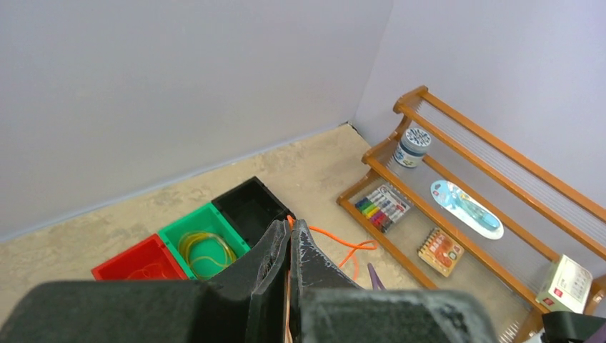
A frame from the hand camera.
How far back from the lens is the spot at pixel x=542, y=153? 0.625 meters
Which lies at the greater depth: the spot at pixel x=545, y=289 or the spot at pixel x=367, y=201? the spot at pixel x=367, y=201
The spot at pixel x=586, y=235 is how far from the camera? 0.478 meters
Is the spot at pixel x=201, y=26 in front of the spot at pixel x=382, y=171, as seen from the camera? yep
